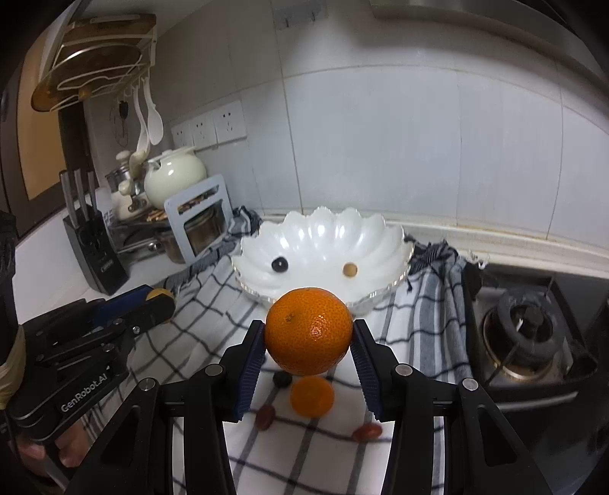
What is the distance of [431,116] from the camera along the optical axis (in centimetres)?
31.7

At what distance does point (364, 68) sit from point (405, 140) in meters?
0.158

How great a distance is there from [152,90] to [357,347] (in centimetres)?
81.5

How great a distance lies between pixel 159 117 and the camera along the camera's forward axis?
381 mm

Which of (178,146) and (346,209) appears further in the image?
(178,146)

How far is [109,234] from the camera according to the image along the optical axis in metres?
0.533

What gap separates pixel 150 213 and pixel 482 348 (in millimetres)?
704

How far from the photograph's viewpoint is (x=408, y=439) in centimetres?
4.5

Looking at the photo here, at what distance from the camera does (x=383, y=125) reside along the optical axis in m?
0.362

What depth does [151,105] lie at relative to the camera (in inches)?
14.34

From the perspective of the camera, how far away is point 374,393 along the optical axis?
0.074 m

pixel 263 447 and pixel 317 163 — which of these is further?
pixel 317 163

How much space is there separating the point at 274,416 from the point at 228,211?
483 mm

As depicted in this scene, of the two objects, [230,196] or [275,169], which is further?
[230,196]

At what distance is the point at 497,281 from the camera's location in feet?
0.780

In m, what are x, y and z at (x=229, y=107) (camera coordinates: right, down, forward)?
(-0.178, -0.350, 0.428)

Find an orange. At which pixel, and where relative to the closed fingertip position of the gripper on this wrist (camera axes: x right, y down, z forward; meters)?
[308,331], offset (-0.001, -0.005, -0.027)

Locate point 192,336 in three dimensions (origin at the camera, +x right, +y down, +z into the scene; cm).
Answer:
(-17.8, 11.5, 31.9)
